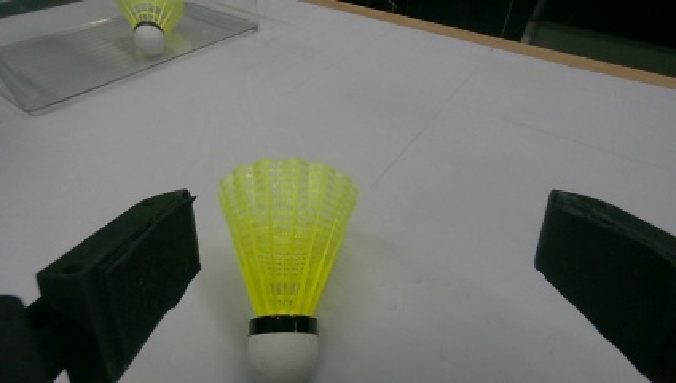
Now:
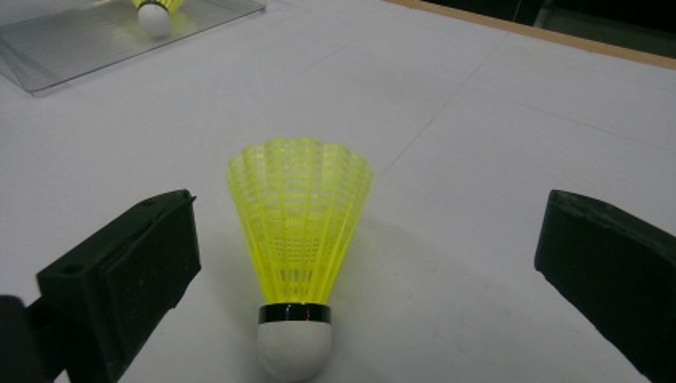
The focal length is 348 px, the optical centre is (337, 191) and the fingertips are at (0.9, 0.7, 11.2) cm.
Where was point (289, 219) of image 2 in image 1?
[277, 235]
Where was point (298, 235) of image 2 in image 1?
[287, 249]
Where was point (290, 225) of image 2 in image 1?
[278, 241]
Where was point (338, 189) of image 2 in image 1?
[324, 206]
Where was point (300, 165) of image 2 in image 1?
[287, 184]
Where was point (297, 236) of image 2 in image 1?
[285, 251]
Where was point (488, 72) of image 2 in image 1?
[474, 88]
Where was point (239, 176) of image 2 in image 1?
[230, 194]
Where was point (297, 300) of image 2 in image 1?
[285, 312]
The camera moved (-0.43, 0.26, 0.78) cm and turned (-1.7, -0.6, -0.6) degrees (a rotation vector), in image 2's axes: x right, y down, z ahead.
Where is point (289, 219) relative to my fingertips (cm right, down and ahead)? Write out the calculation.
Match in image 1: (277, 235)
Lens distortion: small
Without the rotation = (277, 235) rotated by (1.7, 0.6, 0.6) degrees = (281, 224)
Shift in x = 281 − 289 = -8 px, too small to triangulate
Estimated depth ≈ 12.4 cm
Right of the camera = (x − centre x) × depth ÷ focal length = (289 − 337) × 12.4 ÷ 348 = -1.7 cm
Down from the camera = (y − centre y) × depth ÷ focal length = (219 − 191) × 12.4 ÷ 348 = 1.0 cm
From the fingertips = (right, down, depth) − fingertips = (-1.7, 1.0, 12.4) − (0.9, 0.7, 11.2) = (-2.6, 0.3, 1.2) cm
Between the fingers? maybe
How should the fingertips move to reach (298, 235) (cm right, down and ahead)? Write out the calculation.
Match in image 1: (287, 249)
Lens distortion: small
Without the rotation = (287, 249) rotated by (1.7, 0.6, 0.6) degrees = (290, 238)
Shift in x = 290 − 298 = -8 px, too small to triangulate
Estimated depth ≈ 12.4 cm
Right of the camera = (x − centre x) × depth ÷ focal length = (298 − 337) × 12.4 ÷ 348 = -1.4 cm
Down from the camera = (y − centre y) × depth ÷ focal length = (235 − 191) × 12.4 ÷ 348 = 1.6 cm
From the fingertips = (right, down, depth) − fingertips = (-1.4, 1.6, 12.4) − (0.9, 0.7, 11.2) = (-2.3, 0.9, 1.2) cm
Between the fingers? maybe
